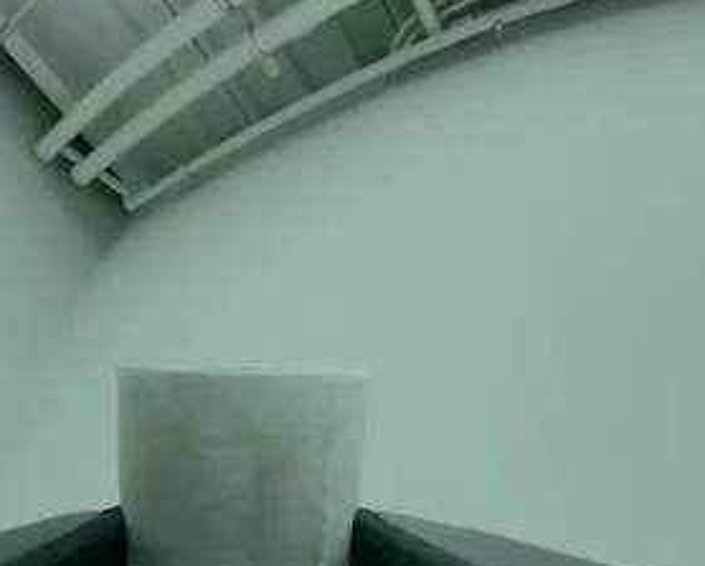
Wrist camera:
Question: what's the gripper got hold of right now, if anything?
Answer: it's holding a whitish, roll-shaped object between its two dark fingers.

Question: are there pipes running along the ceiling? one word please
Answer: yes

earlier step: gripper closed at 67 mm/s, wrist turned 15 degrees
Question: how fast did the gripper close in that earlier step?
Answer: 67 mm/s

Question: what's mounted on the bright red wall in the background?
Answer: the wall isn't red, it's a pale greenish white, and nothing's mounted on it

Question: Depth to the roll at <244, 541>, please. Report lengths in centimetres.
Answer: Approx. 7.0 cm

